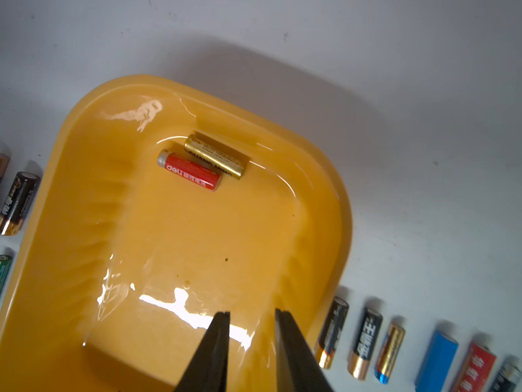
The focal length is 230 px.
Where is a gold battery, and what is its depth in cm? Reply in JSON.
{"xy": [196, 147], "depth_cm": 16.4}
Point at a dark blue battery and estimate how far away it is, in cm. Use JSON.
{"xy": [432, 374], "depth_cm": 17.0}
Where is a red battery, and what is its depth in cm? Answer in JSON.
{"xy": [479, 360], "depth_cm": 16.9}
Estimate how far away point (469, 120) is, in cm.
17.0
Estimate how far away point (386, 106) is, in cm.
17.2
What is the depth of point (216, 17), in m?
0.173
